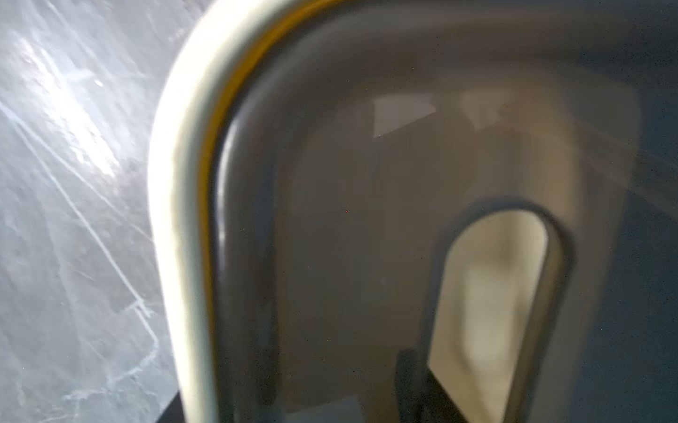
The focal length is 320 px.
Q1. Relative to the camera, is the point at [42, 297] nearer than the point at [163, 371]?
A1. yes

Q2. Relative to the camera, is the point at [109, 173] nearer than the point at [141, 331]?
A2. yes

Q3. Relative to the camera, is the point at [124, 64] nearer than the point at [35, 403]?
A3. yes

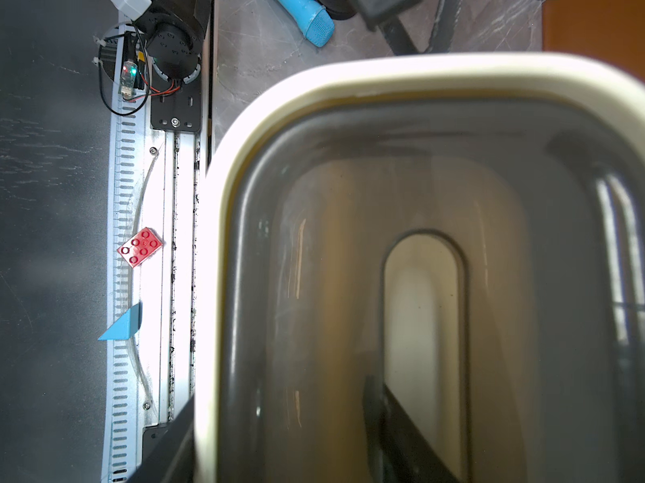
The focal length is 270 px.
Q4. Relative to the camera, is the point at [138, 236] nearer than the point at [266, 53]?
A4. yes

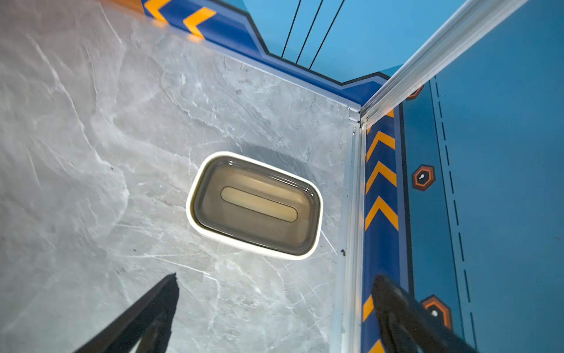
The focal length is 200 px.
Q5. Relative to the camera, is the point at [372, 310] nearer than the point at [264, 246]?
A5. no

